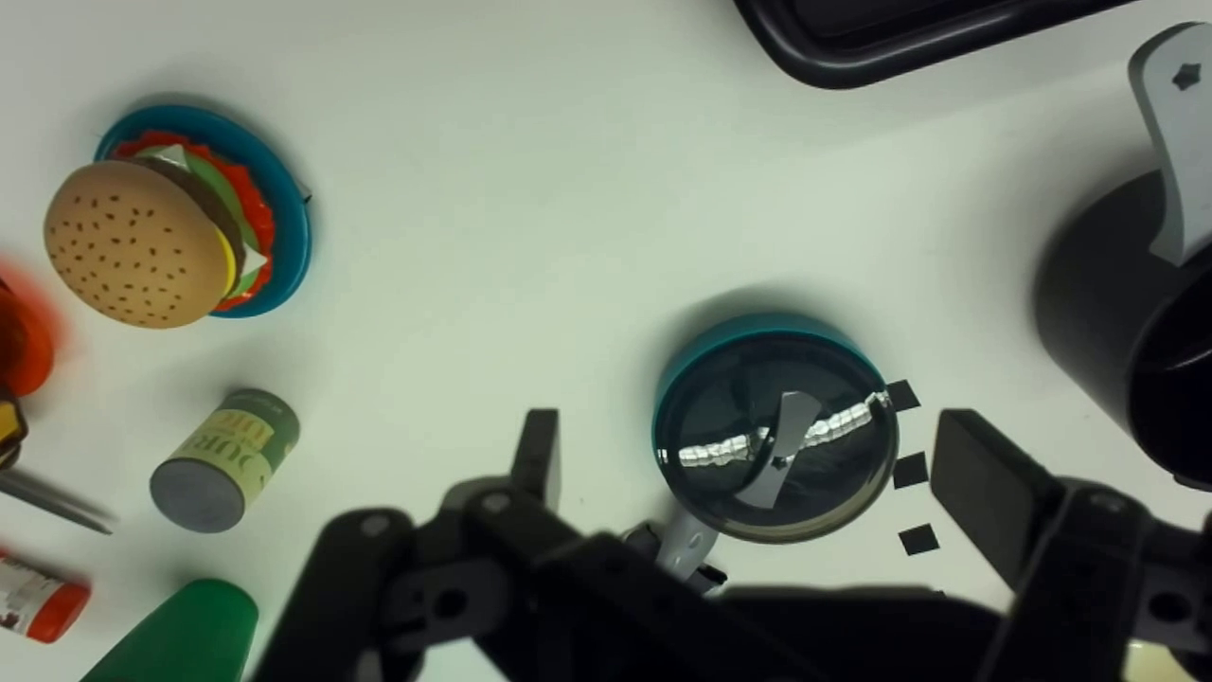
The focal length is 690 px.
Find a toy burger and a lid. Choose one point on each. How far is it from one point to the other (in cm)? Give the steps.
Toy burger: at (178, 230), depth ≈ 26.0 cm
Lid: at (776, 415), depth ≈ 32.0 cm
Gap across the image ≈ 25.0 cm
Depth gap = 32.0 − 26.0 = 6.0 cm
Distance = √(gap across the image² + depth gap²) = √(25.0² + 6.0²) = 25.7 cm
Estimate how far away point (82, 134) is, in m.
0.306
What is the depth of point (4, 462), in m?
0.342
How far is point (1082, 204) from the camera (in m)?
0.302
